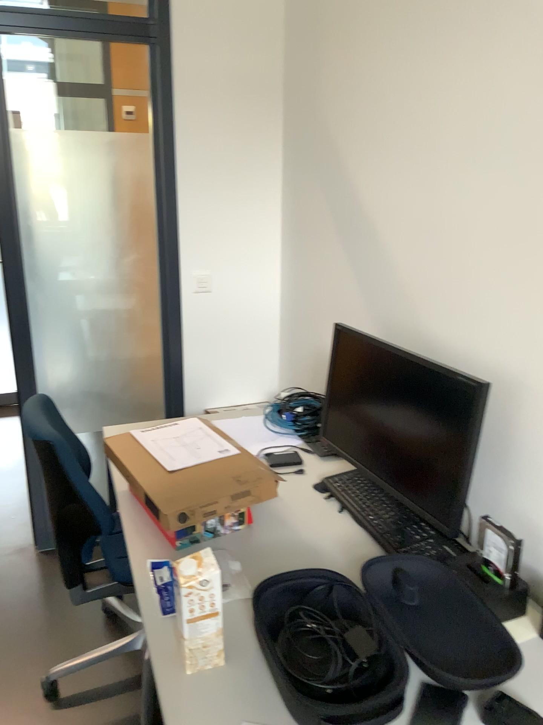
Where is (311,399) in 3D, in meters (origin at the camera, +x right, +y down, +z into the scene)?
(0.15, 0.17, 2.27)

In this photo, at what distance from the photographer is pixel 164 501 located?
1.37m

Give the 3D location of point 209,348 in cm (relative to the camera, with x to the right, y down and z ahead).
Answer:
(-26, -3, 260)

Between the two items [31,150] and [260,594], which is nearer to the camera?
[260,594]

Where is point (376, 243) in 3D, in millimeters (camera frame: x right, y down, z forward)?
(318, -333, 1803)

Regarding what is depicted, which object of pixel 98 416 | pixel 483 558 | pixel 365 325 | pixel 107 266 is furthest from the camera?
pixel 98 416

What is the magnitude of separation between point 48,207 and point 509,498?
1.91m

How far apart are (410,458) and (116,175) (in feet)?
5.38

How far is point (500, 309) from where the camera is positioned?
1317mm

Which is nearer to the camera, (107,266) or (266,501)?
(266,501)

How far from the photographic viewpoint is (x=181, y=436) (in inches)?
66.7

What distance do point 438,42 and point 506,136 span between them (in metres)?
0.36

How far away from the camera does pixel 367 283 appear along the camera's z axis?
1875 mm

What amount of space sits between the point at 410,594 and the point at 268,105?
1.91m

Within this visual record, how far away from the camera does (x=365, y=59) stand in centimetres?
177

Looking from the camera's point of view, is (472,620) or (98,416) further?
(98,416)

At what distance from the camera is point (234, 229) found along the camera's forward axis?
248 cm

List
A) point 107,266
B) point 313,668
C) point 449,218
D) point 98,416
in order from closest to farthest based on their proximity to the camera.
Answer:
1. point 313,668
2. point 449,218
3. point 107,266
4. point 98,416

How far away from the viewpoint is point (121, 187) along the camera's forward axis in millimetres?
2402

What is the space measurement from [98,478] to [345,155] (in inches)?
54.0

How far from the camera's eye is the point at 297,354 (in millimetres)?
2494

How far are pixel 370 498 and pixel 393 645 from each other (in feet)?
1.95

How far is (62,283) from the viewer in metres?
2.42
